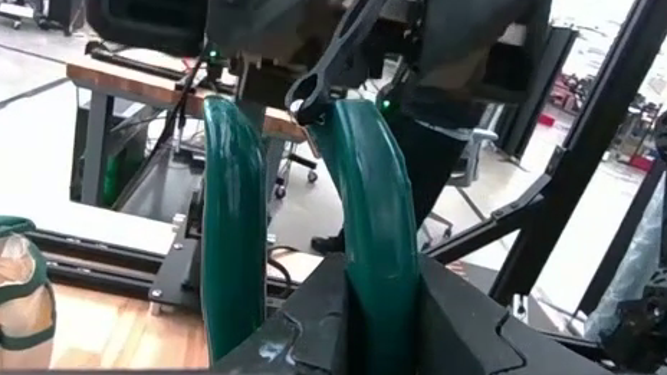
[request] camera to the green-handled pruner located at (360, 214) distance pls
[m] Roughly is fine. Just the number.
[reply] 0.09
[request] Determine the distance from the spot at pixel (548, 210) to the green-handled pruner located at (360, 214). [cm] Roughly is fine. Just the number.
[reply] 51
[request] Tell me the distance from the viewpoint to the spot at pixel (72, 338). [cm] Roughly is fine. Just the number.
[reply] 46
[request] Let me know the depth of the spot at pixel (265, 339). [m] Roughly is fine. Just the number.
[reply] 0.07
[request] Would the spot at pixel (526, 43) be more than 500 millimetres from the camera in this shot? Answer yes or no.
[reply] No
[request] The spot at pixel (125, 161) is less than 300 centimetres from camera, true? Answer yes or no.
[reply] Yes
